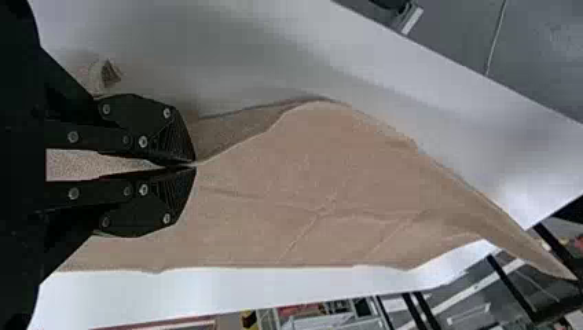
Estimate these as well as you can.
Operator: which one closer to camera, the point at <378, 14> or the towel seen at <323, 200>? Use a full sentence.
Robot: When the point at <378, 14> and the towel seen at <323, 200> are compared by distance to the camera, the closer is the towel seen at <323, 200>.
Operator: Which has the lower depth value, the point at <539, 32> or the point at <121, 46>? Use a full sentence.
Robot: Between the point at <121, 46> and the point at <539, 32>, the nearer to the camera turns out to be the point at <121, 46>.
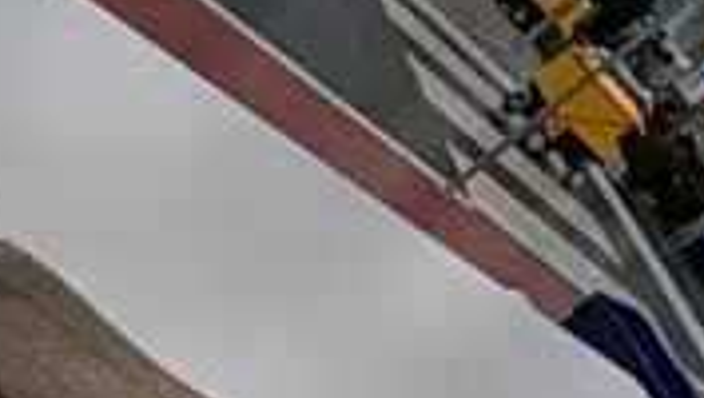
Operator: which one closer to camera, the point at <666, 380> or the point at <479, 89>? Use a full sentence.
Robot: When the point at <666, 380> and the point at <479, 89> are compared by distance to the camera, the closer is the point at <666, 380>.
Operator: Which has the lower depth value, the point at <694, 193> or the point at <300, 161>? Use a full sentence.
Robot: Between the point at <300, 161> and the point at <694, 193>, the nearer to the camera turns out to be the point at <300, 161>.
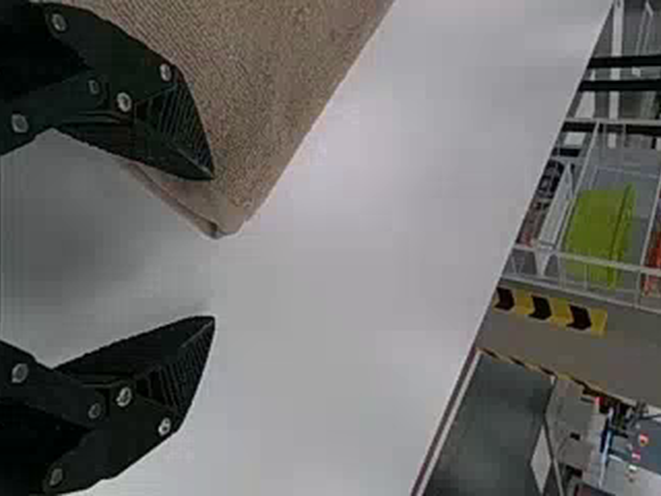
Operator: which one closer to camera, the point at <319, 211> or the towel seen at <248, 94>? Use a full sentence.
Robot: When the point at <319, 211> and the towel seen at <248, 94> are compared by distance to the camera, the closer is the towel seen at <248, 94>.
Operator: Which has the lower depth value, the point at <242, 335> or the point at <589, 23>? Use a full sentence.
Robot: Between the point at <589, 23> and the point at <242, 335>, the nearer to the camera turns out to be the point at <242, 335>.
